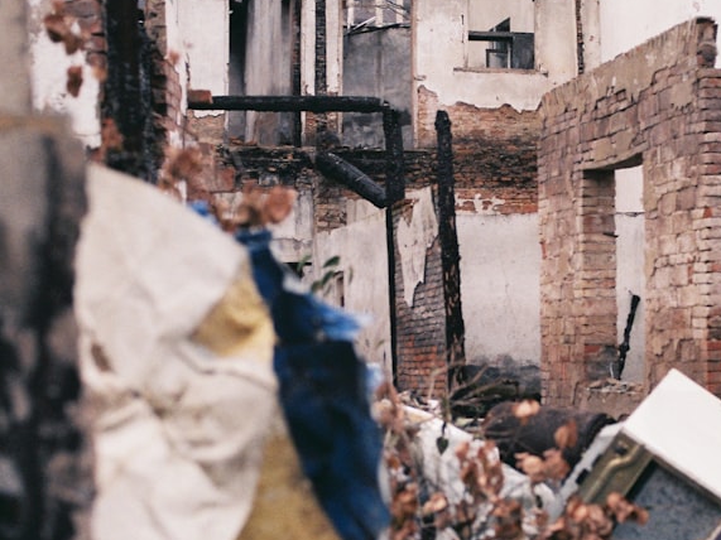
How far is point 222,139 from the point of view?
59.8ft

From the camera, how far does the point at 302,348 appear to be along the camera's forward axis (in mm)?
2341

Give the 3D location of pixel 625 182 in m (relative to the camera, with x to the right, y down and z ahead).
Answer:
(3.67, -1.21, 17.42)

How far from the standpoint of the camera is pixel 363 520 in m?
2.34

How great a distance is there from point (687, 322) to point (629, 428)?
3.45m

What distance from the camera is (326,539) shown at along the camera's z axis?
230 cm

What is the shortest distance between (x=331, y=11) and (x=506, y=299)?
5349 millimetres

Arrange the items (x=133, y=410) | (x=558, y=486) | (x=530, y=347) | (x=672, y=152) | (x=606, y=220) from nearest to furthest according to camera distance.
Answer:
(x=133, y=410) < (x=558, y=486) < (x=672, y=152) < (x=606, y=220) < (x=530, y=347)

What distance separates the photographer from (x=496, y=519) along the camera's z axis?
416 cm

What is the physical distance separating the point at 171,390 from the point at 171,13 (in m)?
5.17

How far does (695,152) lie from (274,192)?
5714 mm

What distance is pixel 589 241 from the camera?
9991 mm

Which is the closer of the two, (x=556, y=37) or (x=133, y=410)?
(x=133, y=410)

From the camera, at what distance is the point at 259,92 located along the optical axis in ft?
67.0

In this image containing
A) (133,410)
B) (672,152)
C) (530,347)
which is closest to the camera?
(133,410)

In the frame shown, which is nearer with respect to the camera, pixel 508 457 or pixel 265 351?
pixel 265 351

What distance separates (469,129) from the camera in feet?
63.4

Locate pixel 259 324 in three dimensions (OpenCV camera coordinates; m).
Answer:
(-0.18, 0.10, 2.21)

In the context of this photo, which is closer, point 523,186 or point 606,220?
point 606,220

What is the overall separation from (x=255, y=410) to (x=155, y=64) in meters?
4.56

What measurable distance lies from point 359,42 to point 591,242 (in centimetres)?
1182

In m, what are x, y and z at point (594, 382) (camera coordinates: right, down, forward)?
(1.85, 0.90, 9.97)

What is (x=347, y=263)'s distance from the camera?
15.3 meters
